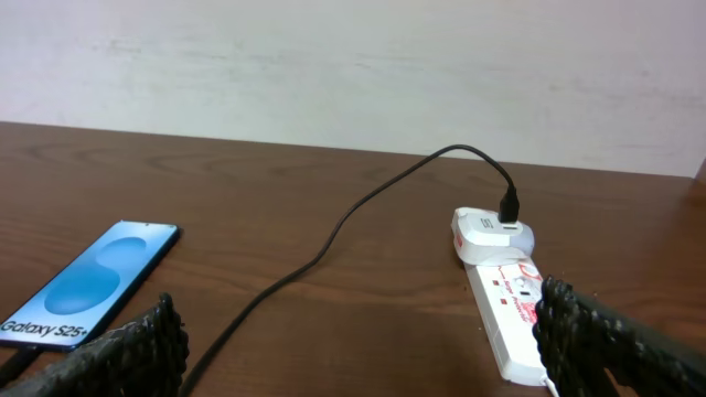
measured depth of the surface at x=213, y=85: 591 millimetres
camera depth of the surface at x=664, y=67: 527 millimetres
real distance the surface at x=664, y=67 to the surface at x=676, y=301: 373 millimetres
